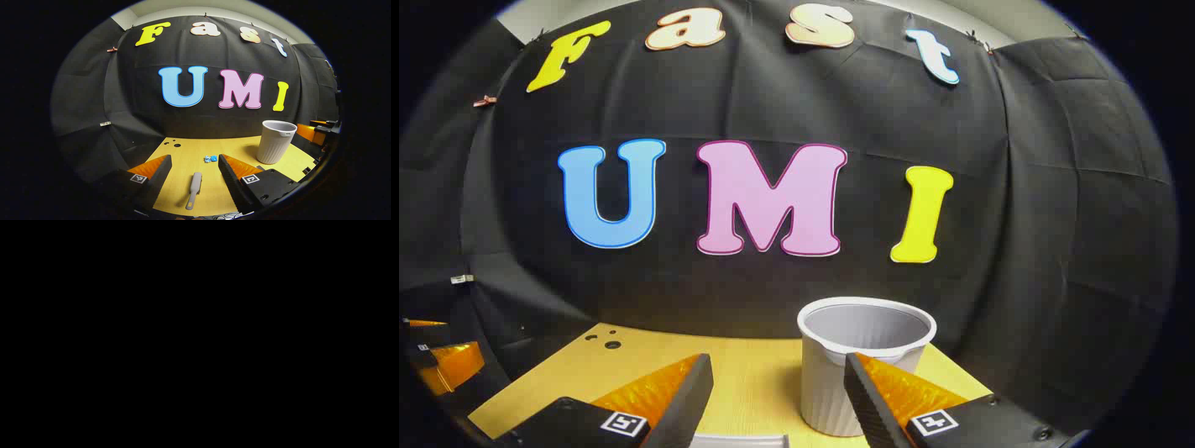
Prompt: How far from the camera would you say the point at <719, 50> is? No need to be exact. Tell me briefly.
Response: Depth: 57 cm.

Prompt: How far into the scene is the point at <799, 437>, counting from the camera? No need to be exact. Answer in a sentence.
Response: The camera is 33 cm from the point at <799, 437>.

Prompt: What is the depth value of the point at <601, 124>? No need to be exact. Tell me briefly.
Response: About 54 cm.

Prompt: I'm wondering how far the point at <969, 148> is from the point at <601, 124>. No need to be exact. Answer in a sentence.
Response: They're about 108 cm apart.

